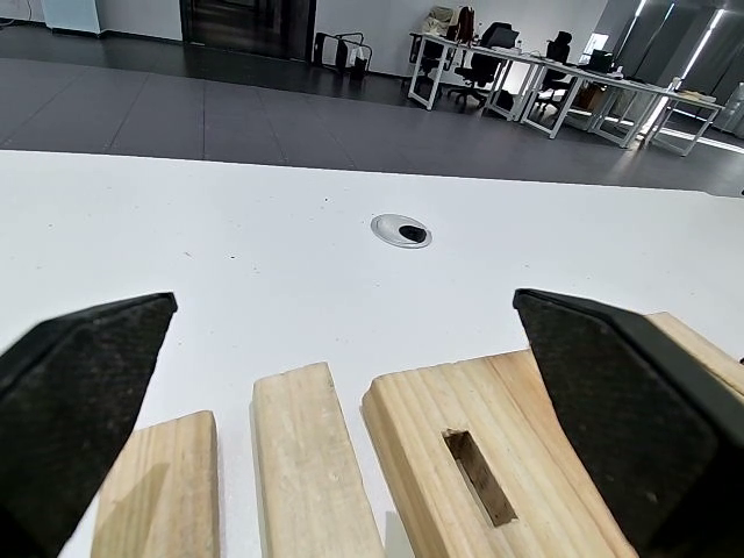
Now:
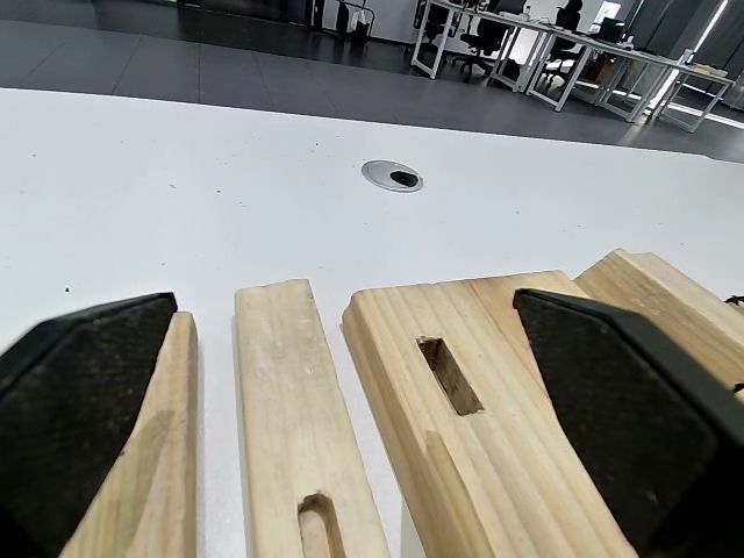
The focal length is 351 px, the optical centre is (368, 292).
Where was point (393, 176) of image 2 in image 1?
[402, 231]
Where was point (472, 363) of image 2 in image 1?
[501, 460]
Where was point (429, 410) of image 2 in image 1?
[461, 524]
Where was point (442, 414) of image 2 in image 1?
[475, 527]
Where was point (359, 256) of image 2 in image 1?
[374, 323]
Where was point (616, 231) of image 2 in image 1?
[625, 280]
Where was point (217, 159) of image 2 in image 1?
[230, 221]
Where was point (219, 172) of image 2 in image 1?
[232, 236]
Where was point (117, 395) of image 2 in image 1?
on the gripper
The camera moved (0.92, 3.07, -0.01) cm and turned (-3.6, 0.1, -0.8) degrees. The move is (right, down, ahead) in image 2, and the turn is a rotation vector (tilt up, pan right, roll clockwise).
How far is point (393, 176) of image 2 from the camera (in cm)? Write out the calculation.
Match in image 1: (402, 231)
Lens distortion: small
Without the rotation = (402, 231) rotated by (3.6, -0.1, 0.8) degrees = (403, 208)
Disparity in y = 208 - 176 = 32 px
Pixels from centre = 208 - 292 = -84 px
Depth = (focal length × move down - pixels from centre × move ahead) / disparity = (351 × 3.07 - (-84) × (-0.01)) / 32 = (1077.57 - 0.84) / 32 = 1076.73 / 32 = 33.6 cm
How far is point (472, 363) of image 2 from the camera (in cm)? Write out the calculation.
Match in image 1: (501, 460)
Lens distortion: small
Without the rotation = (501, 460) rotated by (3.6, -0.1, 0.8) degrees = (495, 435)
Disparity in y = 435 - 363 = 72 px
Pixels from centre = 435 - 292 = 143 px
Depth = (focal length × move down - pixels from centre × move ahead) / disparity = (351 × 3.07 - 143 × (-0.01)) / 72 = (1077.57 - (-1.43)) / 72 = 1079 / 72 = 15.0 cm
